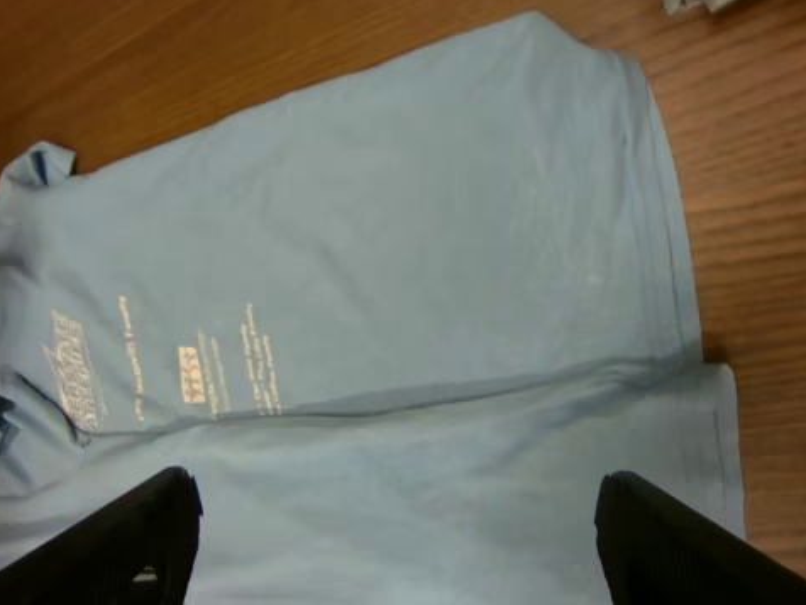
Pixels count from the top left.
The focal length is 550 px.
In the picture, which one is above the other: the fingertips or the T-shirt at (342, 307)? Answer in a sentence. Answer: In the picture, the T-shirt at (342, 307) is above the fingertips.
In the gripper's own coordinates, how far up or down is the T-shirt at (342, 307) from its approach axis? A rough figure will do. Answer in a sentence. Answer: In the gripper's own frame, the vertical correction needed to align with the T-shirt at (342, 307) is 79 millimetres down.
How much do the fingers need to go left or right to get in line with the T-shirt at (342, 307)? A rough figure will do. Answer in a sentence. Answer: Laterally, the T-shirt lies away from the gripper tips by 35 millimetres to the left.
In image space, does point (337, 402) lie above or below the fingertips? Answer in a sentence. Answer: Point (337, 402) appears above the fingertips in the photo.
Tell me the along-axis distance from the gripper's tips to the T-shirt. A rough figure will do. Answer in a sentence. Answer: Measured along the approach axis, the fingertips are short of the T-shirt by 242 millimetres.
